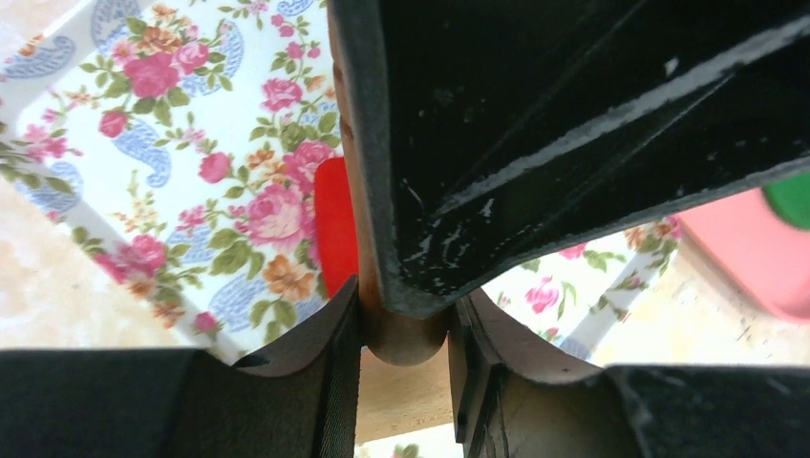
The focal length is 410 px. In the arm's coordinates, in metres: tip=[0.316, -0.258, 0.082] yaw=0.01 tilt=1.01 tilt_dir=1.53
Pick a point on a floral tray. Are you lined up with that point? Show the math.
Floral tray: pixel (170, 135)
Where the gripper would land, going straight down: (411, 282)
Offset right in the image ≈ -0.116 m
Offset up in the image ≈ 0.073 m
Image right, in the arm's axes = (cos(yaw), sin(yaw)) = (cos(0.01), sin(0.01)) = (1.000, 0.010)
Image up, in the arm's axes = (-sin(yaw), cos(yaw)) = (-0.010, 1.000)
Move = offset right * image right + offset up * image up = -0.116 * (1.000, 0.010) + 0.073 * (-0.010, 1.000) = (-0.117, 0.072) m
Goal = tip + move = (0.316, -0.258) + (-0.117, 0.072) = (0.199, -0.186) m
Distance to move = sqrt((-0.117)^2 + 0.072^2) = 0.137 m
Lined up (within 0.02 m)? 0.137 >= 0.02, so no
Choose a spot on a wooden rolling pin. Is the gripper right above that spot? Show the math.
Wooden rolling pin: pixel (403, 339)
Where the gripper would land, going straight down: (411, 282)
Offset right in the image ≈ -0.004 m
Offset up in the image ≈ -0.017 m
Image right, in the arm's axes = (cos(yaw), sin(yaw)) = (cos(0.01), sin(0.01)) = (1.000, 0.010)
Image up, in the arm's axes = (-sin(yaw), cos(yaw)) = (-0.010, 1.000)
Move = offset right * image right + offset up * image up = -0.004 * (1.000, 0.010) + (-0.017) * (-0.010, 1.000) = (-0.004, -0.017) m
Goal = tip + move = (0.316, -0.258) + (-0.004, -0.017) = (0.312, -0.275) m
Distance to move = sqrt((-0.004)^2 + (-0.017)^2) = 0.017 m
Lined up (within 0.02 m)? 0.017 < 0.02, so yes
